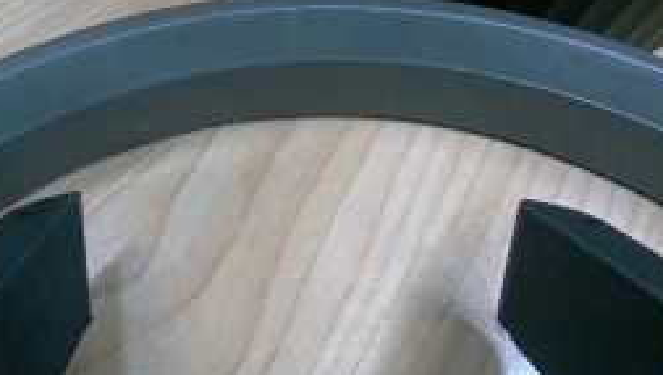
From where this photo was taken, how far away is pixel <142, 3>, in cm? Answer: 13.7 cm
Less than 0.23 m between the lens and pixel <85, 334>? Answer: yes
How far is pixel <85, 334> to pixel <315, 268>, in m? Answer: 0.044 m
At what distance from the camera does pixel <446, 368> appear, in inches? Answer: 4.1 in
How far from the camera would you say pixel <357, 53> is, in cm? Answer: 11.3 cm
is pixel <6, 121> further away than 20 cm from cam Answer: no
